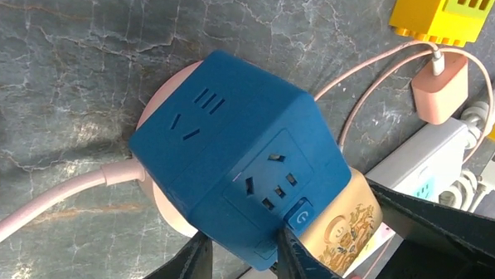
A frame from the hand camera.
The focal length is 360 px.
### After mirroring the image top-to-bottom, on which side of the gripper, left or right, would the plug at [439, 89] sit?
Right.

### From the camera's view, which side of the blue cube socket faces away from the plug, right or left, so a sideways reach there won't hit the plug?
Left.

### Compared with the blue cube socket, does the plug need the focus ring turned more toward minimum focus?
No.

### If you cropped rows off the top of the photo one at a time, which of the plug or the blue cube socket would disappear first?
The plug.

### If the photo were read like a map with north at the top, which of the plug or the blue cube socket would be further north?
The plug.

